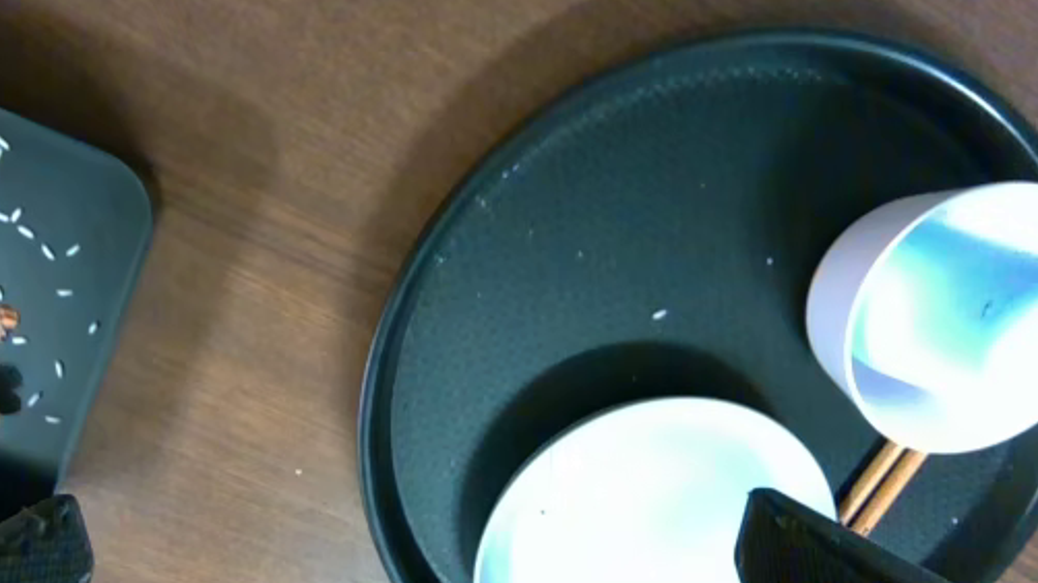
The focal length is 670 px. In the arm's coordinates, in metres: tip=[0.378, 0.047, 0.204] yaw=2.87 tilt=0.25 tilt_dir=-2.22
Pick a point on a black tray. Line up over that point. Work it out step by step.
Black tray: pixel (668, 197)
Going straight down, the gripper lands at: (375, 259)
Offset right in the picture ≈ 0.135 m
Offset up in the picture ≈ 0.028 m
Picture right, in the arm's axes = (cos(yaw), sin(yaw)) = (cos(2.87), sin(2.87)) = (-0.963, 0.268)
Picture up, in the arm's axes = (-sin(yaw), cos(yaw)) = (-0.268, -0.963)
Move = offset right × picture right + offset up × picture up = 0.135 × (-0.963, 0.268) + 0.028 × (-0.268, -0.963) = (-0.138, 0.009) m
Goal = tip + move = (0.378, 0.047) + (-0.138, 0.009) = (0.240, 0.056) m
Length of the move = √((-0.138)² + 0.009²) = 0.138 m
Lined up already (within 0.02 m)? 0.138 ≥ 0.02, so no
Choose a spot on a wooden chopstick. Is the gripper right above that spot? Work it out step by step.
Wooden chopstick: pixel (894, 468)
Going straight down, the gripper lands at: (375, 259)
Offset right in the picture ≈ 0.276 m
Offset up in the picture ≈ -0.115 m
Picture right, in the arm's axes = (cos(yaw), sin(yaw)) = (cos(2.87), sin(2.87)) = (-0.963, 0.268)
Picture up, in the arm's axes = (-sin(yaw), cos(yaw)) = (-0.268, -0.963)
Move = offset right × picture right + offset up × picture up = 0.276 × (-0.963, 0.268) + (-0.115) × (-0.268, -0.963) = (-0.235, 0.185) m
Goal = tip + move = (0.378, 0.047) + (-0.235, 0.185) = (0.143, 0.232) m
Length of the move = √((-0.235)² + 0.185²) = 0.299 m
Lined up (within 0.02 m)? 0.299 ≥ 0.02, so no
